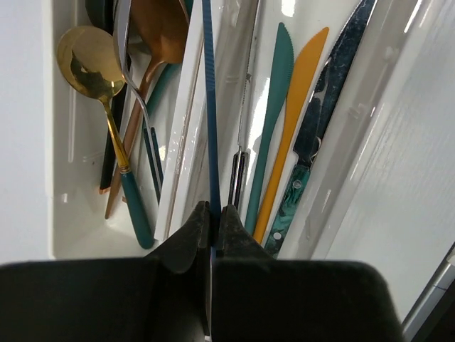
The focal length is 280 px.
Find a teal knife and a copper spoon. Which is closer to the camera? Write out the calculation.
Teal knife: at (334, 74), depth: about 17.3 cm
Copper spoon: at (160, 21), depth: about 15.1 cm
Compare the depths: 15.1 < 17.3
Answer: copper spoon
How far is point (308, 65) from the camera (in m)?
0.176
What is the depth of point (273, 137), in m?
0.199
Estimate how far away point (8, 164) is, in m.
0.284
